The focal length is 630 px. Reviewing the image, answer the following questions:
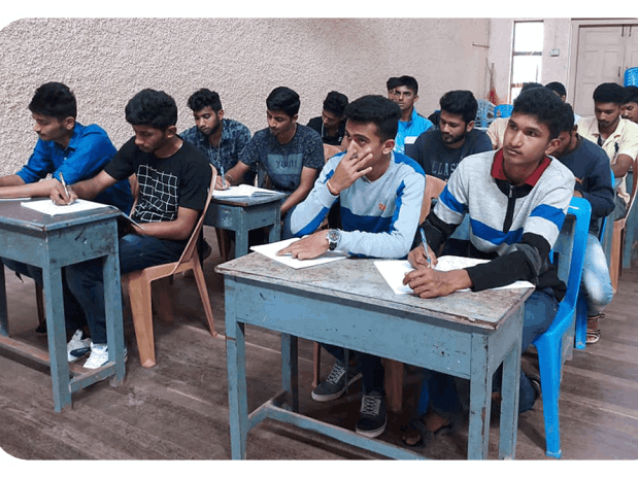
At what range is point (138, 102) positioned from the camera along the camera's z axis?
2.38m

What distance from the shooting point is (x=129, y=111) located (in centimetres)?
242

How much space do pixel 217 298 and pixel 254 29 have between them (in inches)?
126

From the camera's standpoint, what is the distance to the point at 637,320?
2993 millimetres

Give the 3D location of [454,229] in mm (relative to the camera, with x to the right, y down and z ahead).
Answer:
(423, -31, 1971)

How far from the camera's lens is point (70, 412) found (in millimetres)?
2149

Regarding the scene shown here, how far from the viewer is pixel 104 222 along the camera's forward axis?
2.21 meters

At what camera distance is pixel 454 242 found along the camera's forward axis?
7.09 ft

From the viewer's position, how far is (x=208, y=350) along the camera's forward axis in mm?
2675

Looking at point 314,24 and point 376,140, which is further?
point 314,24

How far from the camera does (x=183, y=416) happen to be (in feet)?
6.90

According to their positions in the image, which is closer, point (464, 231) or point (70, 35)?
point (464, 231)

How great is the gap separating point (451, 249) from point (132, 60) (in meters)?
3.32

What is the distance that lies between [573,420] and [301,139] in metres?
2.02

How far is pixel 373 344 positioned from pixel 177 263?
135 centimetres

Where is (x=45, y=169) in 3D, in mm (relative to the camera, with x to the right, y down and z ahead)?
(-1233, -314, 2879)

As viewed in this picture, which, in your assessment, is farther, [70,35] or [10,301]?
[70,35]

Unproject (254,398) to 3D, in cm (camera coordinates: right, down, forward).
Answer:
(-23, 57, 226)

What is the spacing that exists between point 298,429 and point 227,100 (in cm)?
402

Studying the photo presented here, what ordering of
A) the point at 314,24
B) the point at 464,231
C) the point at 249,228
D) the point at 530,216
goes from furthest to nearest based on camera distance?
the point at 314,24 → the point at 249,228 → the point at 464,231 → the point at 530,216

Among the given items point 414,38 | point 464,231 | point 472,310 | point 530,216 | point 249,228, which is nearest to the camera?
point 472,310

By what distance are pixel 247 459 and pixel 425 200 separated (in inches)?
44.7

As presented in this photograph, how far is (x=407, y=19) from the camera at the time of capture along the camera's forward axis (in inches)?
331
